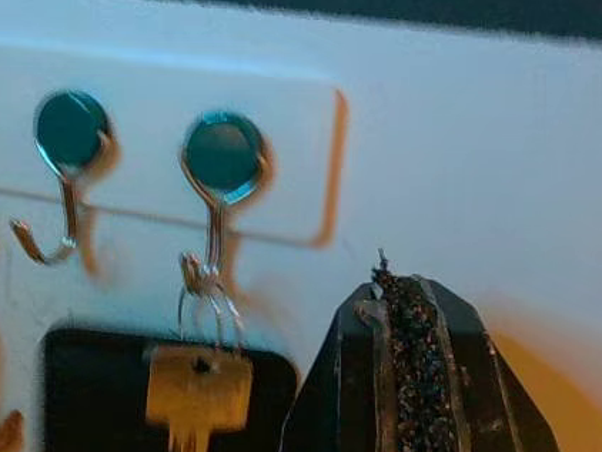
Please estimate how far point (427, 361) lies from the brass key at (194, 422). Measure in mm.
Answer: 78 millimetres
Distance of the brass key at (194, 422) from the lens, in mm?
Answer: 138 millimetres
What distance is there between point (547, 22) and point (287, 283), in mm?
Answer: 83 millimetres
